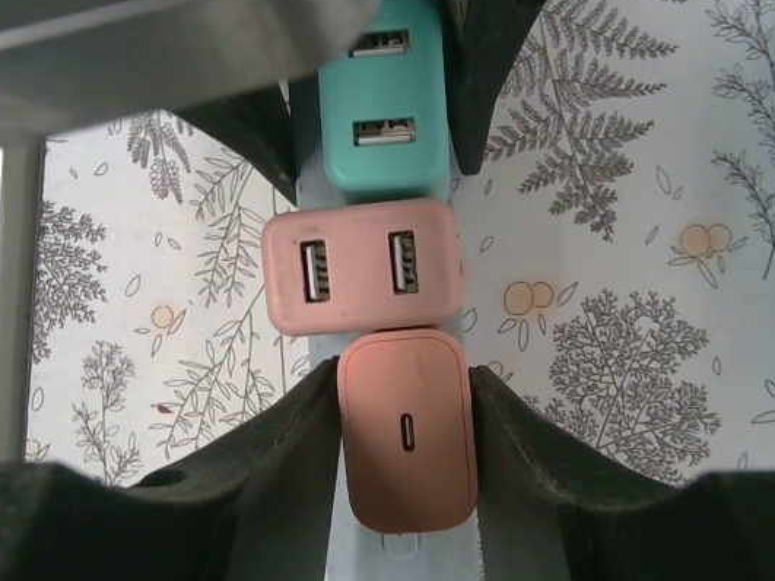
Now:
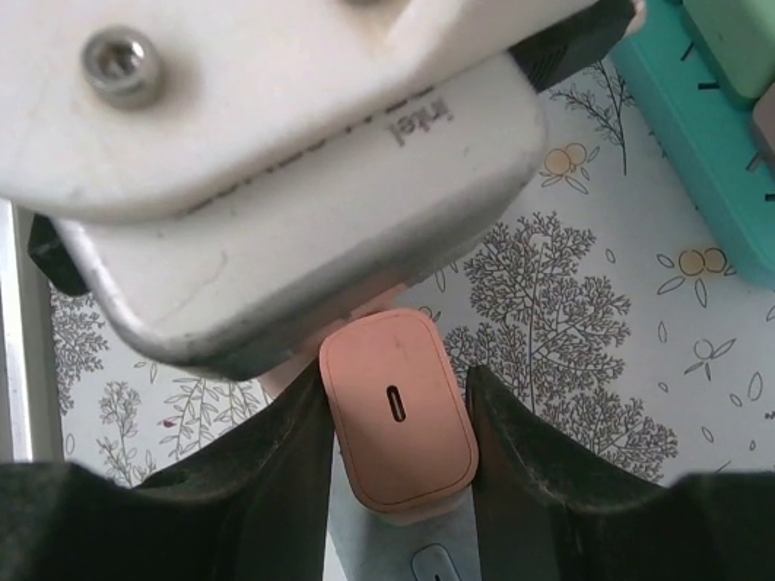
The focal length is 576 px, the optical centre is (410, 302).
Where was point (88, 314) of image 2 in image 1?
[87, 251]
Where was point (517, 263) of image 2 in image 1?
[614, 343]
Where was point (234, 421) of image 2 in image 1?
[240, 423]
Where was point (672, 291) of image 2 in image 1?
[767, 423]
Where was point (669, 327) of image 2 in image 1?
[751, 461]
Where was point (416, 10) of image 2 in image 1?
out of view
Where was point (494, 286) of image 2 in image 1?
[580, 362]
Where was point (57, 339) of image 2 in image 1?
[42, 270]
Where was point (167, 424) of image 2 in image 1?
[162, 409]
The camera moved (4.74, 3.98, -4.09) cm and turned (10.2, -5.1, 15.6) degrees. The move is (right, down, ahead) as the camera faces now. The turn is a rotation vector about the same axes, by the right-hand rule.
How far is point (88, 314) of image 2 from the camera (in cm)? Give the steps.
Same point in image 1: (87, 251)
Lens distortion: small
Without the rotation = (87, 251) rotated by (-10.2, 5.1, -15.6) degrees = (159, 432)
Shift in y = 432 − 314 = 118 px
Pixels from centre = 432 − 302 = 130 px
Depth = (focal length × move down − pixels from centre × move ahead) ÷ shift = (576 × 3.98 − 130 × (-4.09)) ÷ 118 = (2292.48 − (-531.7)) ÷ 118 = 2824.18 ÷ 118 = 23.9 cm
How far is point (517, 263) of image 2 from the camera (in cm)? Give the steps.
Same point in image 1: (614, 343)
Lens distortion: small
Without the rotation = (614, 343) rotated by (-10.2, 5.1, -15.6) degrees = (696, 383)
Shift in x = 696 − 517 = 179 px
Pixels from centre = 696 − 410 = 286 px
Depth = (focal length × move right − pixels from centre × move ahead) ÷ shift = (576 × 4.74 − 286 × (-4.09)) ÷ 179 = (2730.24 − (-1169.74)) ÷ 179 = 3899.98 ÷ 179 = 21.8 cm
